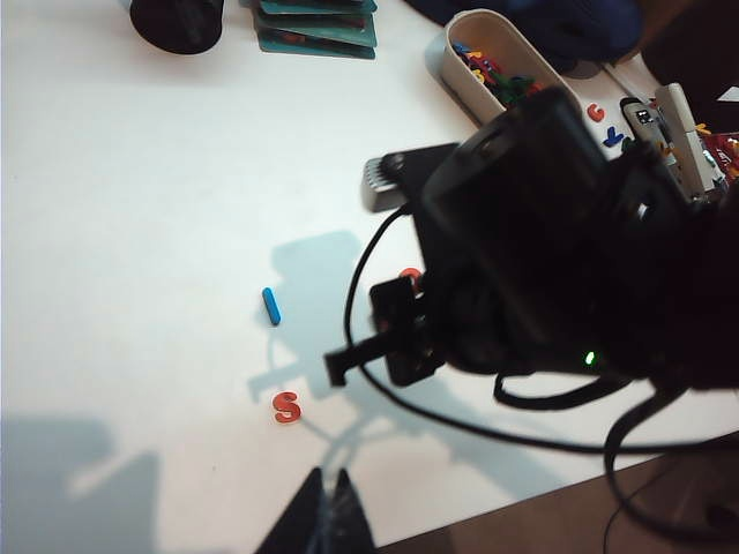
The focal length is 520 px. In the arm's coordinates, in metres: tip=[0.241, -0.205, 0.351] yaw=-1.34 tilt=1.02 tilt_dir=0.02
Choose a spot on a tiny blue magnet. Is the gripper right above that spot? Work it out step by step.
Tiny blue magnet: at (268, 294)
Spot straight below the gripper: (211, 532)
Error right in the picture ≈ 0.016 m
Error up in the picture ≈ 0.177 m
Picture right, in the arm's axes = (cos(yaw), sin(yaw)) = (cos(-1.34), sin(-1.34)) = (0.229, -0.973)
Picture up, in the arm's axes = (-sin(yaw), cos(yaw)) = (0.973, 0.229)
Move = error right × picture right + error up × picture up = 0.016 × (0.229, -0.973) + 0.177 × (0.973, 0.229) = (0.176, 0.025) m
Goal = tip + move = (0.241, -0.205) + (0.176, 0.025) = (0.417, -0.180) m
Length of the move = √(0.176² + 0.025²) = 0.178 m
Lined up (within 0.02 m)? 0.178 ≥ 0.02, so no
